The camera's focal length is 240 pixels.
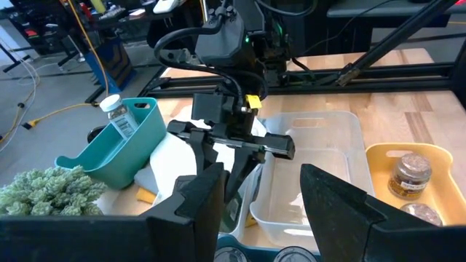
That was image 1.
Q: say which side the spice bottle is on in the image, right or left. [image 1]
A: left
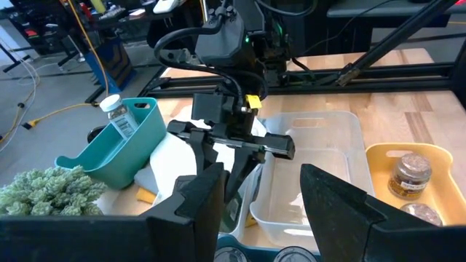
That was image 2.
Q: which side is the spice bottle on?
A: left
